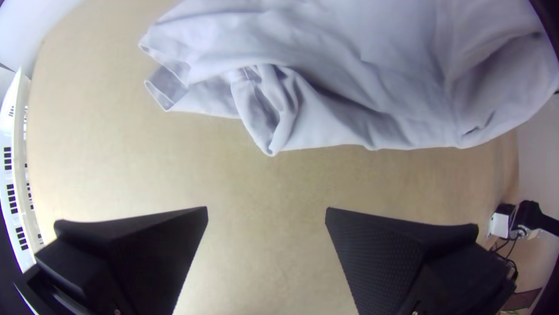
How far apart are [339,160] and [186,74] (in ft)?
0.595

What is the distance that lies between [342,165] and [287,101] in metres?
0.090

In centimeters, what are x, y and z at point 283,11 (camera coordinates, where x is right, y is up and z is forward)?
(0.7, 15.5, 17.9)

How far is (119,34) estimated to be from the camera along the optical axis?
17.8cm

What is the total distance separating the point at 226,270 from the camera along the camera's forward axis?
192 millimetres

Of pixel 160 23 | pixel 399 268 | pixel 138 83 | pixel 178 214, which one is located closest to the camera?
pixel 399 268

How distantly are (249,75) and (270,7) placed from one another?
9.2cm

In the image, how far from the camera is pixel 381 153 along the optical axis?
214mm

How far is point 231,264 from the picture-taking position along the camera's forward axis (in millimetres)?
193

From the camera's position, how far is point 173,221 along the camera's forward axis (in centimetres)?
7.0

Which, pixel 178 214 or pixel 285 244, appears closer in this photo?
pixel 178 214

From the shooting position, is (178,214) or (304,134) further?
(304,134)

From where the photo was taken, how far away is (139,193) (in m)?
0.182

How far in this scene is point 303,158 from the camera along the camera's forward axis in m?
0.203

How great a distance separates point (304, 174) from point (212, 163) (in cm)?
9.1

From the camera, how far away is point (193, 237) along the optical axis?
0.088 meters

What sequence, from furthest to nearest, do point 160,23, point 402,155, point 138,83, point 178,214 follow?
1. point 402,155
2. point 138,83
3. point 160,23
4. point 178,214

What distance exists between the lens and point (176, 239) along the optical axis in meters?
0.071

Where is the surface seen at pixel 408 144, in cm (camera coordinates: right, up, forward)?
(15.1, 1.5, 20.4)

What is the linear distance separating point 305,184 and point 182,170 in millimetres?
125

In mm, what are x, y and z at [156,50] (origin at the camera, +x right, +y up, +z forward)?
(-126, 113, 164)

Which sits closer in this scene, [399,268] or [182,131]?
[399,268]

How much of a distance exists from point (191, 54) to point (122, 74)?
0.104m
